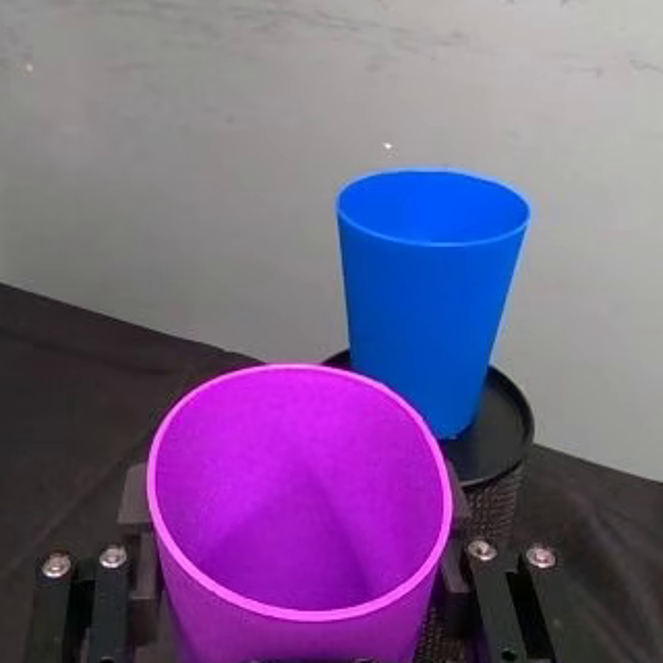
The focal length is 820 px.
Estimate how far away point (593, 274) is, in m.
0.680
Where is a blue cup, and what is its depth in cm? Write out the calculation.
Position in the image: (427, 291)
Edges: (342, 273), (501, 319)
Apparent size = √((501 − 342)² + (319 − 273)²) = 166 px
Real size ≈ 5.4 cm
Distance from the camera = focal length × real size ÷ apparent size = 820 × 5.4 ÷ 166 = 26.7 cm
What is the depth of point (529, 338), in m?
0.732
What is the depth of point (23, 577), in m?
0.354
